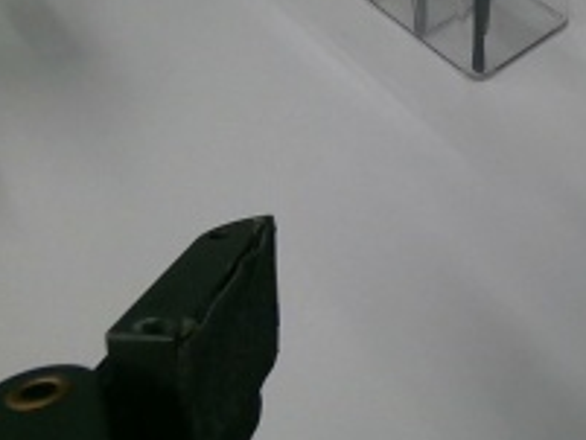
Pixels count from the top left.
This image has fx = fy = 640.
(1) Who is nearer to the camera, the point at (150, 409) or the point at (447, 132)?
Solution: The point at (150, 409).
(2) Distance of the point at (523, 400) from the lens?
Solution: 19.3 cm.
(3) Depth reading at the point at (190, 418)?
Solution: 7.0 cm.
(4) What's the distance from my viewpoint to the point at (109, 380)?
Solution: 7.1 cm.
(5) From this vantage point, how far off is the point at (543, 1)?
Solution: 25.7 cm.
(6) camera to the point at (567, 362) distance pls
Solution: 19.4 cm.
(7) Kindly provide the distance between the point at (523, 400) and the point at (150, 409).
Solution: 15.5 cm.
